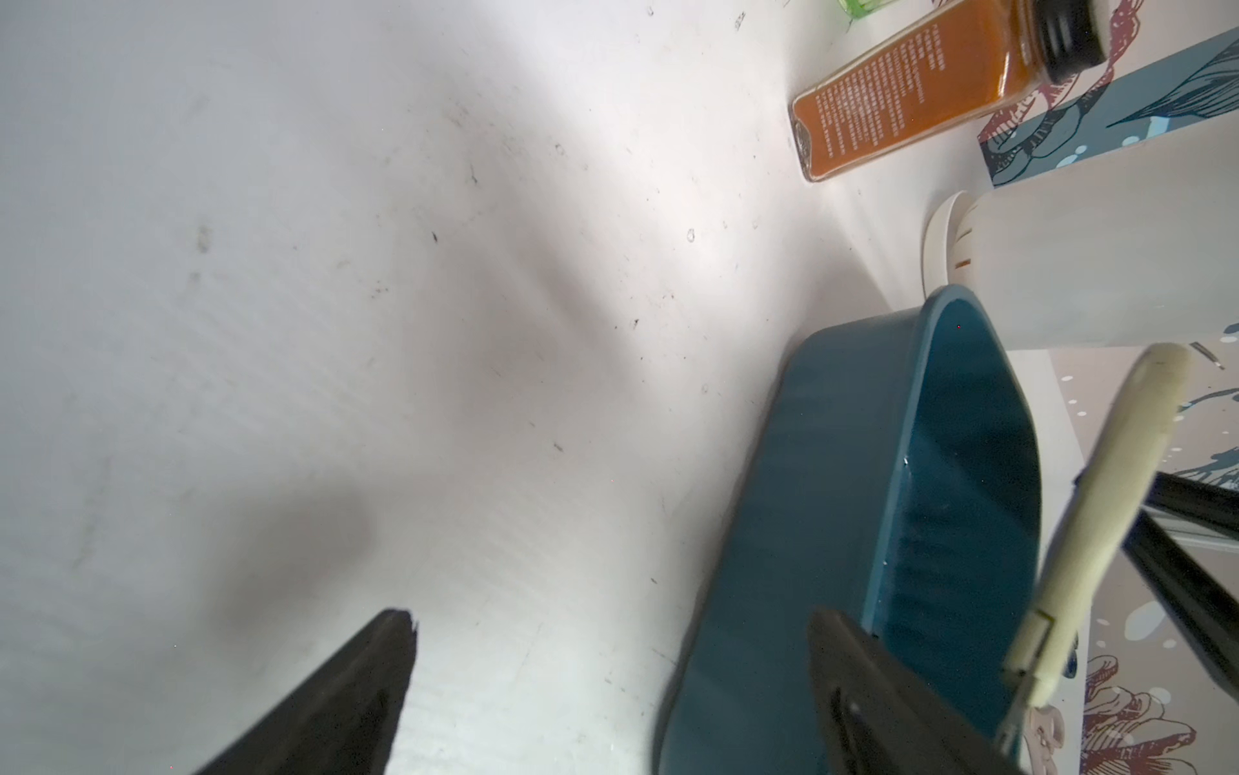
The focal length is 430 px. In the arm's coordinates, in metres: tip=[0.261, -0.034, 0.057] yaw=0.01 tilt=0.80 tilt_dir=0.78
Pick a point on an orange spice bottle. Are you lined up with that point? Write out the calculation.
Orange spice bottle: pixel (965, 62)
Going straight down, the gripper lands at: (520, 562)
Error right in the image ≈ 0.152 m
Error up in the image ≈ 0.172 m
Image right, in the arm's axes = (cos(yaw), sin(yaw)) = (cos(0.01), sin(0.01)) = (1.000, 0.010)
Image up, in the arm's axes = (-sin(yaw), cos(yaw)) = (-0.010, 1.000)
Move = error right × image right + error up × image up = 0.152 × (1.000, 0.010) + 0.172 × (-0.010, 1.000) = (0.150, 0.174) m
New position = tip + move = (0.261, -0.034) + (0.150, 0.174) = (0.411, 0.140) m
Length of the move = √(0.150² + 0.174²) = 0.230 m
Lined up (within 0.02 m)? 0.230 ≥ 0.02, so no
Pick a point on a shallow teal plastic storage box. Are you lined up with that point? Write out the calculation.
Shallow teal plastic storage box: pixel (888, 526)
Going straight down, the gripper lands at: (520, 562)
Error right in the image ≈ 0.087 m
Error up in the image ≈ 0.011 m
Image right, in the arm's axes = (cos(yaw), sin(yaw)) = (cos(0.01), sin(0.01)) = (1.000, 0.010)
Image up, in the arm's axes = (-sin(yaw), cos(yaw)) = (-0.010, 1.000)
Move = error right × image right + error up × image up = 0.087 × (1.000, 0.010) + 0.011 × (-0.010, 1.000) = (0.087, 0.012) m
New position = tip + move = (0.261, -0.034) + (0.087, 0.012) = (0.348, -0.022) m
Length of the move = √(0.087² + 0.012²) = 0.088 m
Lined up (within 0.02 m)? 0.088 ≥ 0.02, so no
